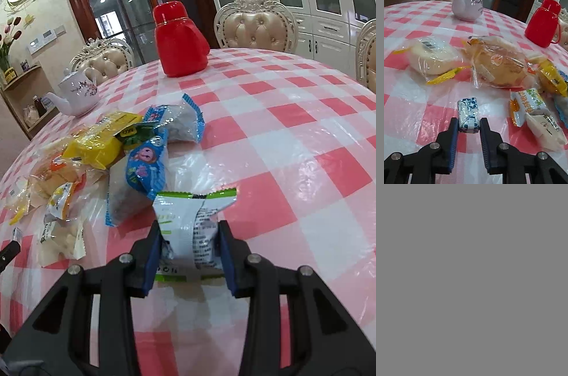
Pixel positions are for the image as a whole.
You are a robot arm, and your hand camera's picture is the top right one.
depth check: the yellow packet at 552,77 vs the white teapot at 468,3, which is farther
the white teapot
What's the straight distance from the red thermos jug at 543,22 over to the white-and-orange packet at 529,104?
approx. 45.2 cm
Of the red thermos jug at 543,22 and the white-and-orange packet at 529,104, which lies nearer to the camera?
the white-and-orange packet
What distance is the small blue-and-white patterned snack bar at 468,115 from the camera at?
approx. 11.9 cm
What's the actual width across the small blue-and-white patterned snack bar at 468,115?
approx. 1.9 cm
